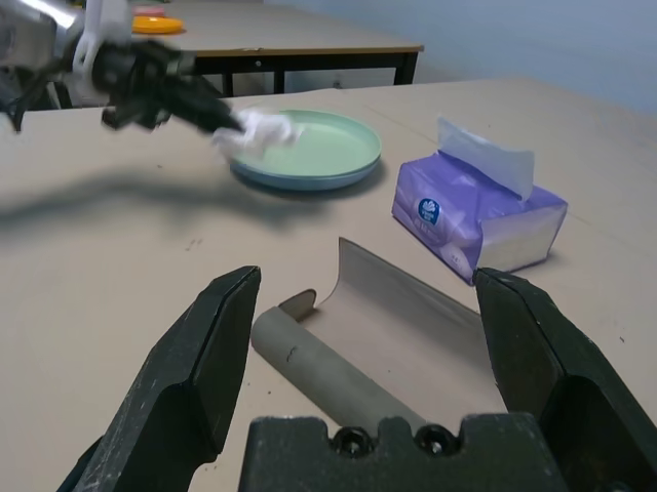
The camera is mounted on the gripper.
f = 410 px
Prompt: How far does the surface at (x=626, y=224) sit from the surface at (x=627, y=180), in cm?
Response: 15.0 cm

Prompt: How far is the surface at (x=540, y=63) from where the picture was taken, in cm?
Response: 137.4 cm

Prompt: Which is closest to the camera between the surface at (x=155, y=130) and the surface at (x=572, y=46)?
Response: The surface at (x=155, y=130)

Prompt: whats closer to the camera the surface at (x=69, y=425) or the surface at (x=627, y=180)
Response: The surface at (x=69, y=425)

Prompt: How far are the surface at (x=540, y=63) and the surface at (x=572, y=46) from each other, in cm?
Response: 11.0 cm

Prompt: How distant is the surface at (x=155, y=130) from the surface at (x=369, y=413), in cm?
Response: 48.0 cm

Prompt: How much larger is the depth of the surface at (x=626, y=224) than that of the surface at (x=369, y=413), in cm?
Response: 24.2 cm

